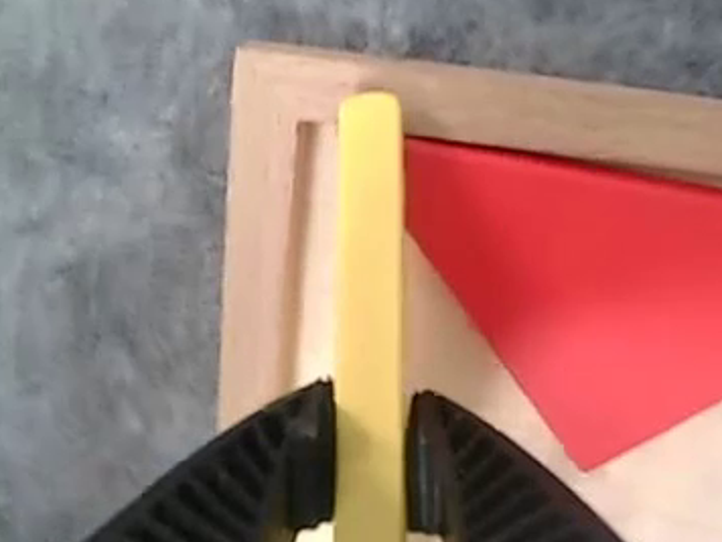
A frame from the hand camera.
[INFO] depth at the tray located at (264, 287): 15 cm
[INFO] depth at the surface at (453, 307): 15 cm
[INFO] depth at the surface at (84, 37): 15 cm
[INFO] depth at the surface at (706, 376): 14 cm
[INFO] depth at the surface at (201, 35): 14 cm
